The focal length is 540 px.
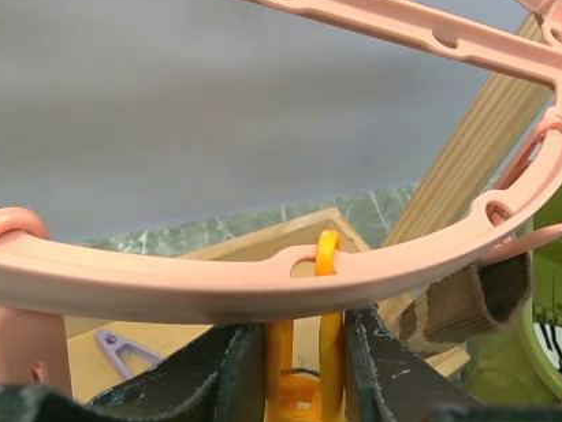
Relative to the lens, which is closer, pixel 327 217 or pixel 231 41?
pixel 231 41

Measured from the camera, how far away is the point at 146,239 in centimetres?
60.4

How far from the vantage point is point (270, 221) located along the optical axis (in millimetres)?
677

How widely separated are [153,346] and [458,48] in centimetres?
40.8

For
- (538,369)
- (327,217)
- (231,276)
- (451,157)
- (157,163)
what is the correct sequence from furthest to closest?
(327,217)
(157,163)
(451,157)
(538,369)
(231,276)

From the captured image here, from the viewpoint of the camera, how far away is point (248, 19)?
491 millimetres

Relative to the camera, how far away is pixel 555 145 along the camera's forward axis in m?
0.175

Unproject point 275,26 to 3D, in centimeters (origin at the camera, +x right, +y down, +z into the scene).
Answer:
(-0.4, -17.1, 50.8)

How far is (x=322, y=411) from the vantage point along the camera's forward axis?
0.420 feet

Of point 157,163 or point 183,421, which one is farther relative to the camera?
point 157,163

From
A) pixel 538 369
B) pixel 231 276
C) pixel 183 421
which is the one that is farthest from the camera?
pixel 538 369

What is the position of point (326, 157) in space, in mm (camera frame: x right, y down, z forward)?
(58, -67, 679)

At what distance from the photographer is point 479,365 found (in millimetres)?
500

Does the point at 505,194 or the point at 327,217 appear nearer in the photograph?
the point at 505,194

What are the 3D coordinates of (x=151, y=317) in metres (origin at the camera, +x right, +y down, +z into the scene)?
(-0.025, 0.021, 0.105)

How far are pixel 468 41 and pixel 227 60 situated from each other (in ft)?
1.144

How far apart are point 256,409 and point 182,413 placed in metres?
0.059

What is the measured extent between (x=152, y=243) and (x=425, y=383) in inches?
21.46

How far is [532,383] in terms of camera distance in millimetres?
410

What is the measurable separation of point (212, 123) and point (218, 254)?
133 millimetres

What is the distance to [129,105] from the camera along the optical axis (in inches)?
19.61

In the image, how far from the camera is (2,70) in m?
0.429

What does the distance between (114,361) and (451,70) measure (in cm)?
51.7
